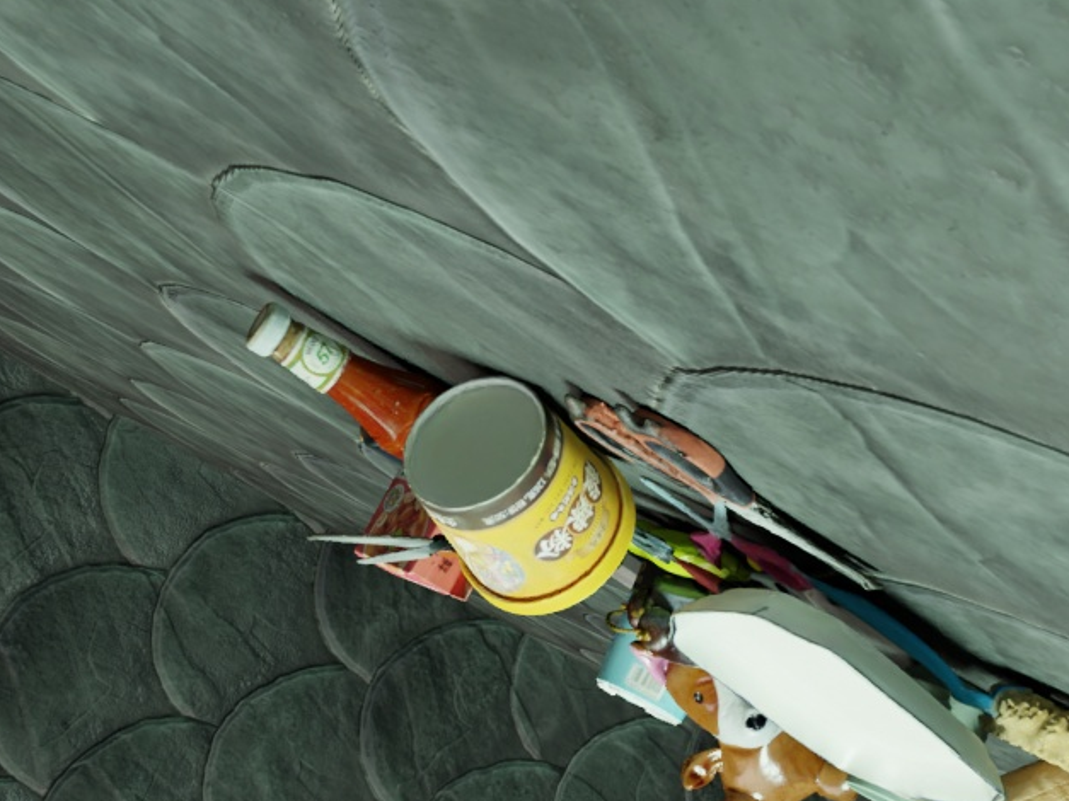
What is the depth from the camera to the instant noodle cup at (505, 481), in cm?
95.3
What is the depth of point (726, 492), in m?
0.884
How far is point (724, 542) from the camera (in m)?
1.006
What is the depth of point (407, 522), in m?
1.250
